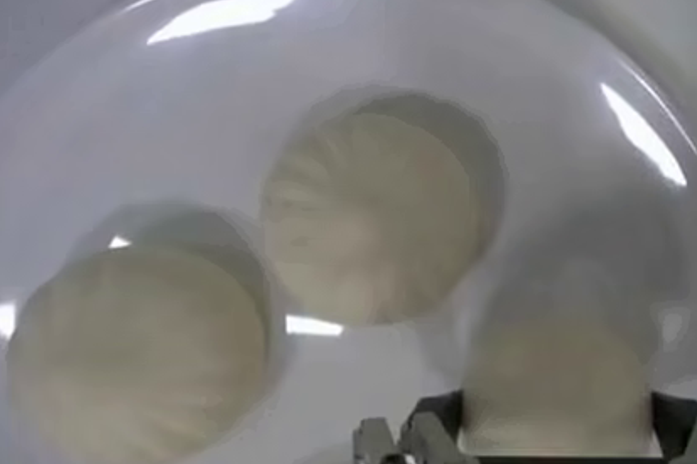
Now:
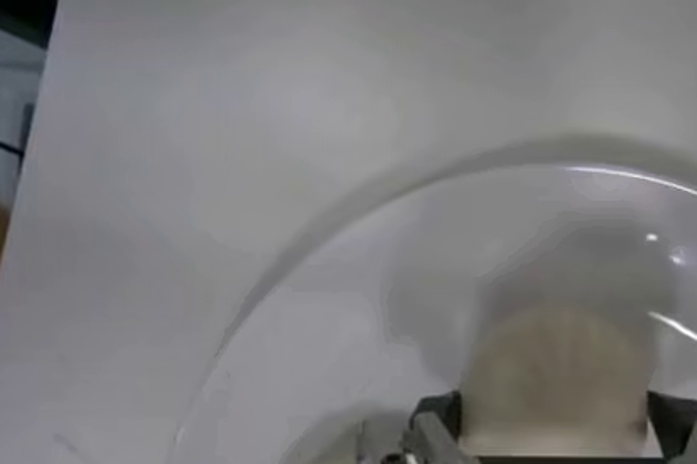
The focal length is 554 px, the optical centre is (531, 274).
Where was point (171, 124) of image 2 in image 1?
out of view
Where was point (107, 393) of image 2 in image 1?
out of view
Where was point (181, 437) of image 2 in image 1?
out of view
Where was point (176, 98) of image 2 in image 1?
out of view
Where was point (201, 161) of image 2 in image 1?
out of view
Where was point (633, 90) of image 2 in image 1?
out of view
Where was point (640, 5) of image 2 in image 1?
out of view
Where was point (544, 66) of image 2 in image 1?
out of view
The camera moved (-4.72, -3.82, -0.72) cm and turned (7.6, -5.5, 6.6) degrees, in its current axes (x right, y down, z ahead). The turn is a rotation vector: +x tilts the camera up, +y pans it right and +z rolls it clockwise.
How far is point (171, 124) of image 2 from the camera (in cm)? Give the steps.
Match in image 1: out of view, so can't triangulate
Estimated depth: about 25.1 cm
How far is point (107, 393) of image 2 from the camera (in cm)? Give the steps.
Match in image 1: out of view, so can't triangulate
Estimated depth: about 24.0 cm
